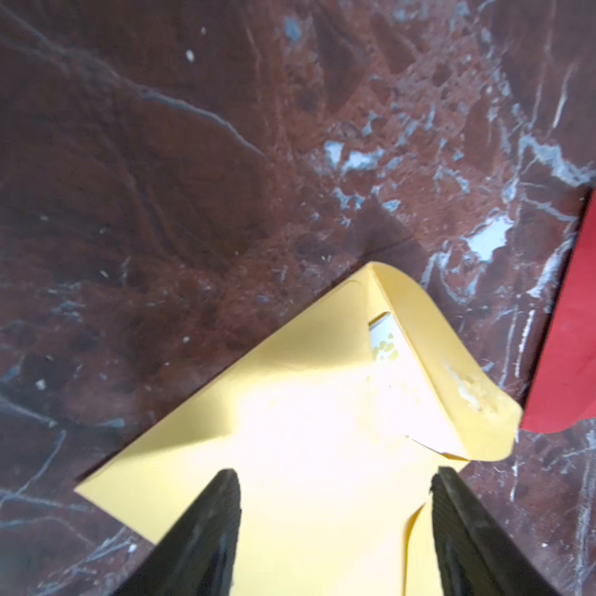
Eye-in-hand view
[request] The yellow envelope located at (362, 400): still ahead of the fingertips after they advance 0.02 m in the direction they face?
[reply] Yes.
